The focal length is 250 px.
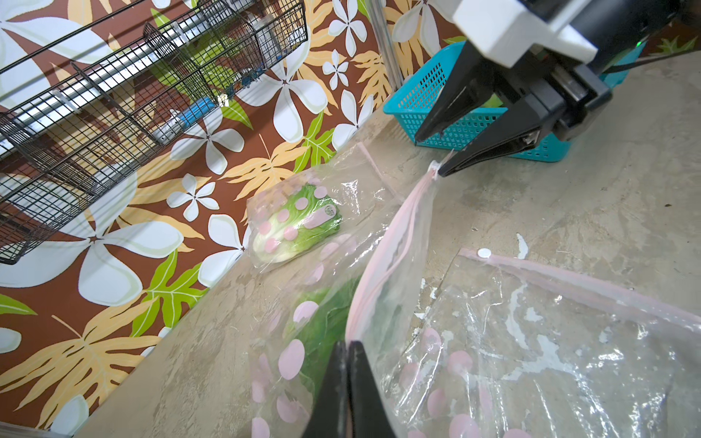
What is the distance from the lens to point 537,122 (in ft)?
0.519

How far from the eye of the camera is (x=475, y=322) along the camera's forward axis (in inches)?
11.40

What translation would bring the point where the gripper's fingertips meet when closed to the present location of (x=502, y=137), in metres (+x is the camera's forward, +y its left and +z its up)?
(0.077, -0.108, 0.103)

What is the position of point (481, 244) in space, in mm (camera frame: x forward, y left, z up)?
(347, -187, -37)

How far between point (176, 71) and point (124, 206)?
0.866 feet

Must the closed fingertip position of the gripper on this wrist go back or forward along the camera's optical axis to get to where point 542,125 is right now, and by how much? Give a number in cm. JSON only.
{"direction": "forward", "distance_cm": 6.4}

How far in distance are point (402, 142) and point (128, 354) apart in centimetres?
75.9

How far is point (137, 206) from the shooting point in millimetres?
484

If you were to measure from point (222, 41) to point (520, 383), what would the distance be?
0.705 metres

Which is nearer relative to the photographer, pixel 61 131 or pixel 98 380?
pixel 61 131

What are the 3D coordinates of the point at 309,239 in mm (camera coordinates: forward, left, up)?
(466, 76, -41)

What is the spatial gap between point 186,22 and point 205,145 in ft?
0.682

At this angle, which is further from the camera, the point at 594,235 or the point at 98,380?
the point at 98,380

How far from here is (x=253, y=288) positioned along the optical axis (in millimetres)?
503

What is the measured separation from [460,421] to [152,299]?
24.22 inches

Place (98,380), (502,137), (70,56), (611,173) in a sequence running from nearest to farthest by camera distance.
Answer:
(502,137)
(611,173)
(70,56)
(98,380)

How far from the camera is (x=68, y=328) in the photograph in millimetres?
456

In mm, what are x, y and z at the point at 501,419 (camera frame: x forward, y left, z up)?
(230, -143, -179)

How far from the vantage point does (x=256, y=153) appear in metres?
0.617

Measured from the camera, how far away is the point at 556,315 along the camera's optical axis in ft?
0.852

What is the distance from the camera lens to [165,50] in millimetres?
438

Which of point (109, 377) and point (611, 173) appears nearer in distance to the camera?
point (611, 173)

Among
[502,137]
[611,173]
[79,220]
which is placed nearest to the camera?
[502,137]

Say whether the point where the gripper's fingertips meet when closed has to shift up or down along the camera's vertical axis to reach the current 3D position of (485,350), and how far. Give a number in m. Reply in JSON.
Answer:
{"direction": "down", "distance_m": 0.087}

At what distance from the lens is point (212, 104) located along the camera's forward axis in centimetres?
41.3

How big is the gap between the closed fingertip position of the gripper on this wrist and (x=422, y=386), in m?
0.232

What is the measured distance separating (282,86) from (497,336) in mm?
650
